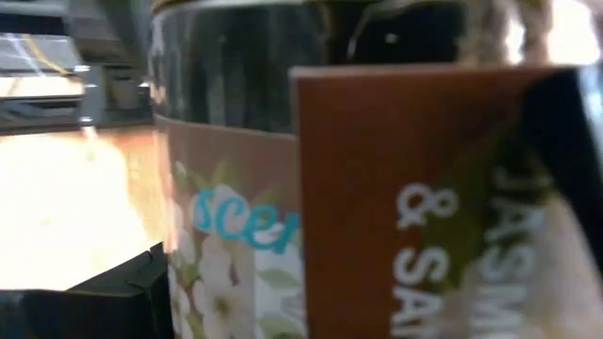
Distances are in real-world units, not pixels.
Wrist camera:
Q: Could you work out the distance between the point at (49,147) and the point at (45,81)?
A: 20.7 cm
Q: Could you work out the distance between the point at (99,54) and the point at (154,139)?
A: 12.6 cm
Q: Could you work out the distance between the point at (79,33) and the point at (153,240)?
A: 26.4 cm
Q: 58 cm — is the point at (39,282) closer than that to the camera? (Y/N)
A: Y
